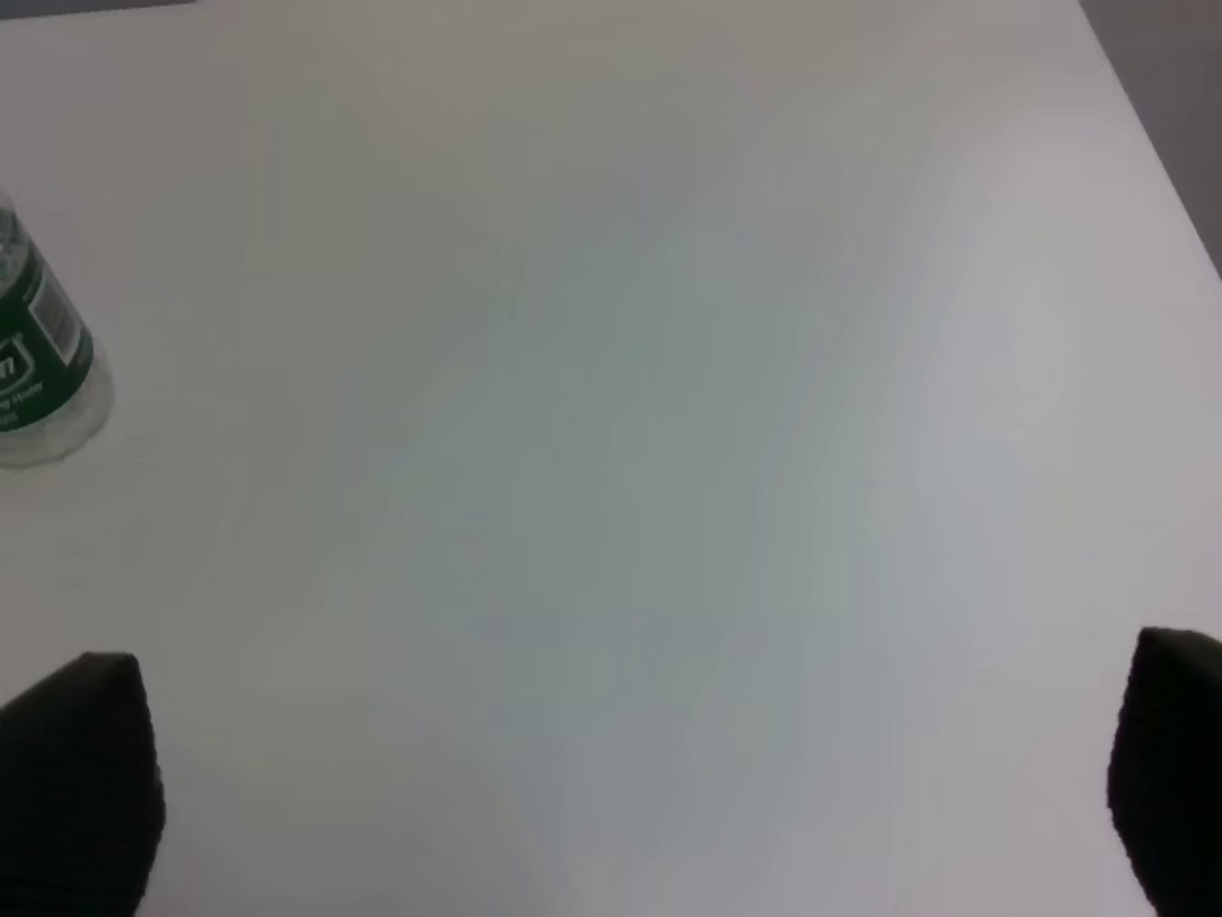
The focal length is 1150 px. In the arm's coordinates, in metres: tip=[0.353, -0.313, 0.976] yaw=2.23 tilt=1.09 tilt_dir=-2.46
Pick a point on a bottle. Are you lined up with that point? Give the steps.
Bottle: pixel (58, 390)
Going straight down, the gripper lands: below the picture
Offset right in the picture ≈ -0.203 m
Offset up in the picture ≈ 0.226 m
Picture right, in the arm's axes = (cos(yaw), sin(yaw)) = (cos(2.23), sin(2.23)) = (-0.612, 0.790)
Picture up, in the arm's axes = (-sin(yaw), cos(yaw)) = (-0.790, -0.612)
Move = offset right * picture right + offset up * picture up = -0.203 * (-0.612, 0.790) + 0.226 * (-0.790, -0.612) = (-0.054, -0.299) m
Target = tip + move = (0.353, -0.313) + (-0.054, -0.299) = (0.299, -0.612) m
Length of the move = sqrt((-0.054)^2 + (-0.299)^2) = 0.304 m
Lined up (within 0.02 m)? 0.304 >= 0.02, so no
